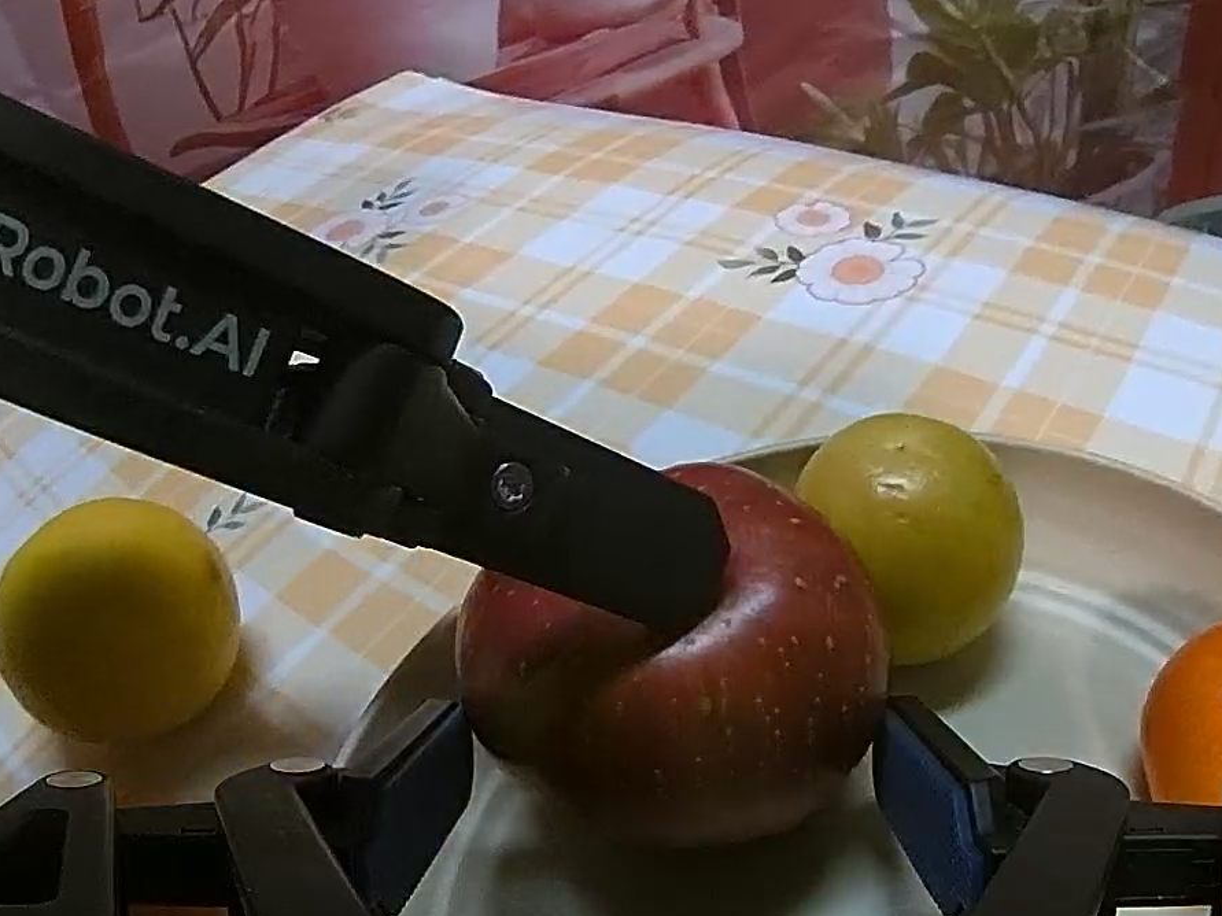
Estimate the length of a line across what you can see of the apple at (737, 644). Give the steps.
Real size ≈ 5.2 cm
Edges: (517, 766), (864, 575)
Size in the image = √((864 − 517)² + (766 − 575)²) = 396 px
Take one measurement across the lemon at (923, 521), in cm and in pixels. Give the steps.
Real size ≈ 4.5 cm
Edges: (865, 418), (984, 629)
Size in the image = √((984 − 865)² + (629 − 418)²) = 242 px
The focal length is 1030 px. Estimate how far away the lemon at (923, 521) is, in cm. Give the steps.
Distance from the camera = focal length × real size ÷ size in the image = 1030 × 4.5 ÷ 242 = 19.2 cm
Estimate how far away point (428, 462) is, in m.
0.085
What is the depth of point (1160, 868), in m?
0.084
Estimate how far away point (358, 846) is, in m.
0.095
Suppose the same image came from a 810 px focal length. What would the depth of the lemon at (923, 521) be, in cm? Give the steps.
Distance from the camera = focal length × real size ÷ size in the image = 810 × 4.5 ÷ 242 = 15.1 cm
